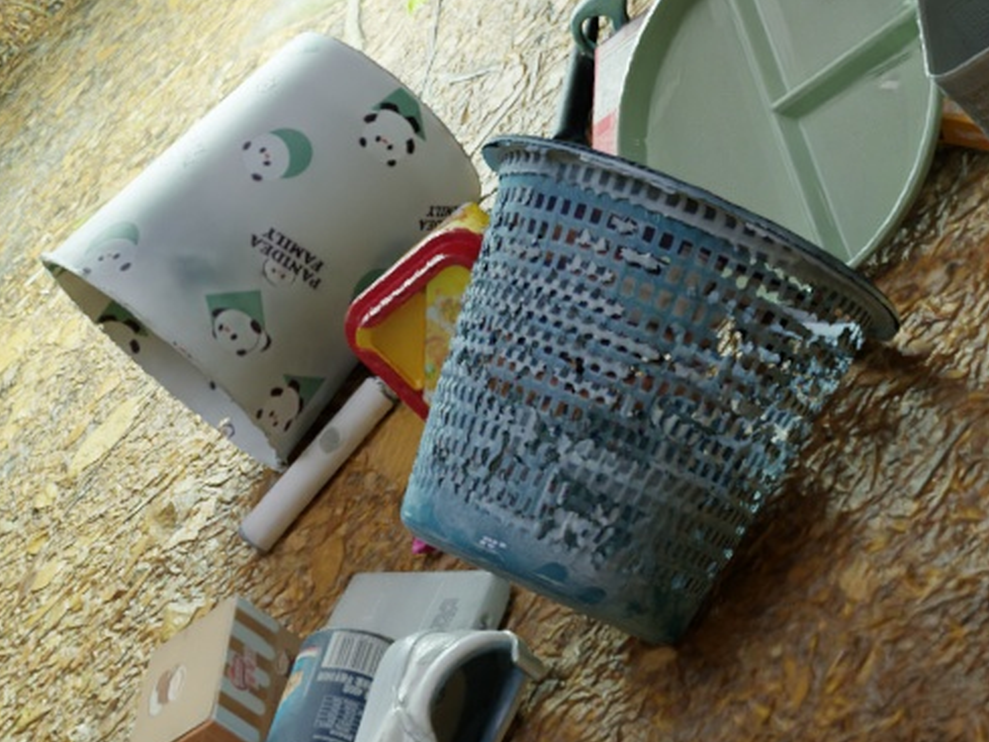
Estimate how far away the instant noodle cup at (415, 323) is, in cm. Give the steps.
Edge pixels: (480, 203), (405, 406)
True span: about 14.1 cm
Span in the image = sqrt((480 - 405)^2 + (406 - 203)^2) = 216 px
Focal length: about 1860 px
Distance from the camera = focal length * true span / span in the image = 1860 * 14.1 / 216 = 121.4 cm
